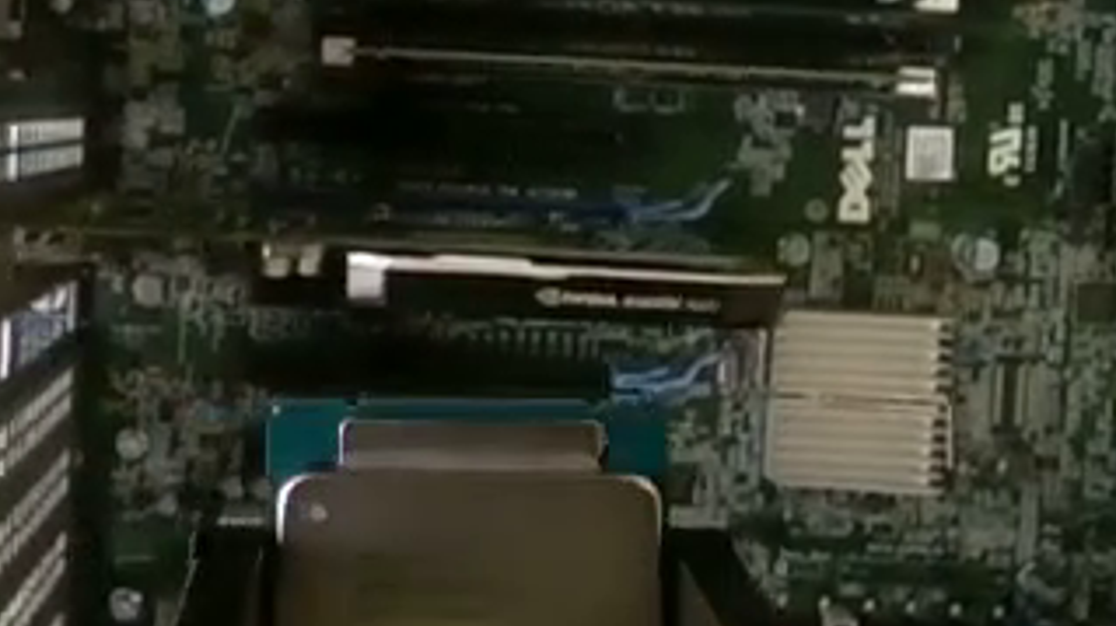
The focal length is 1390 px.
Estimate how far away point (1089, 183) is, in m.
0.348
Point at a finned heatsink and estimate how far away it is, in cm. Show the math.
Position in the image: (855, 403)
Edge pixels: (771, 396), (949, 409)
Span in the image = sqrt((949 - 771)^2 + (409 - 396)^2) = 178 px
Actual span: about 4.5 cm
Depth = focal length * actual span / span in the image = 1390 * 4.5 / 178 = 35.1 cm
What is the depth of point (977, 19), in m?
0.348
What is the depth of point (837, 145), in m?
0.349
